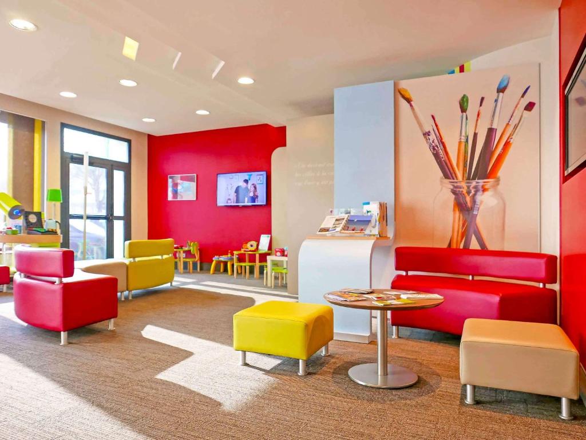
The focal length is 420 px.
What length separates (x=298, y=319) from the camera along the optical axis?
293cm

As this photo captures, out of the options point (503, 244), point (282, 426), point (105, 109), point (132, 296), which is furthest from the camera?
point (105, 109)

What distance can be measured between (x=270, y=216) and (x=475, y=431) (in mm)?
6544

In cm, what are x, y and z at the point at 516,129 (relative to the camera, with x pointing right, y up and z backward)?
(232, 94, -432)

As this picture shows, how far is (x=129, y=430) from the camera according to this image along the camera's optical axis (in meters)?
2.13

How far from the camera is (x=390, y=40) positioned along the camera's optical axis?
425cm

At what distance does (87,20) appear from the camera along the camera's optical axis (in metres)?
4.11

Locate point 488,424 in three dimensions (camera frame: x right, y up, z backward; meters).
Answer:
(1.05, -1.10, -2.23)

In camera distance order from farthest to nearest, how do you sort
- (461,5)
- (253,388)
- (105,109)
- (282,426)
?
(105,109) → (461,5) → (253,388) → (282,426)

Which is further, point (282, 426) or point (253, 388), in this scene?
point (253, 388)

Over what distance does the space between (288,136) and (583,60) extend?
4.38 m

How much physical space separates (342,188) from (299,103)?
200 cm

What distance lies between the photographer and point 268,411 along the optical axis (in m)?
2.36

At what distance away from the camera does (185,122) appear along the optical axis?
8453 millimetres

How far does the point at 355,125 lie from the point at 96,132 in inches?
233

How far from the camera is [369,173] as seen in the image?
4.96m

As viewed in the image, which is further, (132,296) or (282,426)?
(132,296)

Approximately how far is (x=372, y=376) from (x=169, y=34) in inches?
148

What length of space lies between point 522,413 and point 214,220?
740cm

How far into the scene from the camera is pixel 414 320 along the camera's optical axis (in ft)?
12.7

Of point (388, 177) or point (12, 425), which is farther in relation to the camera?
point (388, 177)

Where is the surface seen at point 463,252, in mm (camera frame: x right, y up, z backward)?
(1721, -326, -4184)

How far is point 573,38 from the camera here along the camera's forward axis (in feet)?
9.87
